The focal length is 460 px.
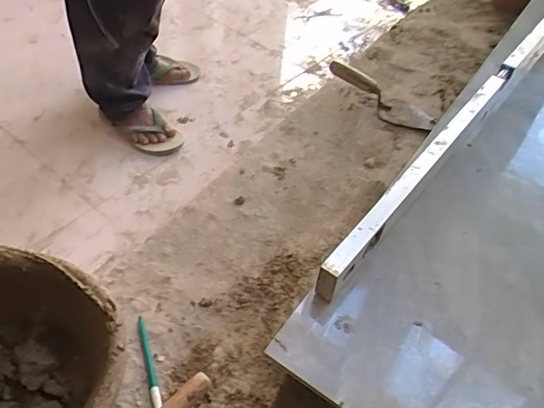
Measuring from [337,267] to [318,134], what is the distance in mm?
576

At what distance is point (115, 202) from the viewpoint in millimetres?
1051

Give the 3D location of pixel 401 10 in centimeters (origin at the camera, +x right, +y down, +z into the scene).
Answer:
(46.9, -69.8, 165.8)

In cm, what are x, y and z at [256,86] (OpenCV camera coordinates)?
(-4.7, -34.9, 136.7)

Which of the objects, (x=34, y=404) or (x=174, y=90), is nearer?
(x=34, y=404)

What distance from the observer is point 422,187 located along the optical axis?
0.573 metres

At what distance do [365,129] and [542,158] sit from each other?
16.56 inches

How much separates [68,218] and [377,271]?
76.3 centimetres

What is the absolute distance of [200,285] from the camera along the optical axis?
740 mm

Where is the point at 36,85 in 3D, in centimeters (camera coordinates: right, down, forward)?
(-69.3, -34.9, 135.2)

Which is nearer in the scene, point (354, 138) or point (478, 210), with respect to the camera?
point (478, 210)

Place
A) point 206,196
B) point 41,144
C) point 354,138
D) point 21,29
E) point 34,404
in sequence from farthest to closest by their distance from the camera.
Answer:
point 21,29
point 41,144
point 354,138
point 206,196
point 34,404

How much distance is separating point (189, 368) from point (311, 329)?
27.0 cm

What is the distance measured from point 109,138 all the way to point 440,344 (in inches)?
38.89

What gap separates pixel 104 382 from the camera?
491 millimetres

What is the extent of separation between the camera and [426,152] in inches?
22.49

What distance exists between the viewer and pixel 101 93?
3.789ft

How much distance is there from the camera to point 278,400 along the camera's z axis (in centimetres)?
46.0

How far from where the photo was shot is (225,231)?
811mm

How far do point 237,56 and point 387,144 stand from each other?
735 millimetres

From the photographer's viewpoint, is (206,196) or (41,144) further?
(41,144)

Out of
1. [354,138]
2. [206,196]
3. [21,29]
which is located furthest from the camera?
[21,29]

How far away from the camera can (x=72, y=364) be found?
606 mm
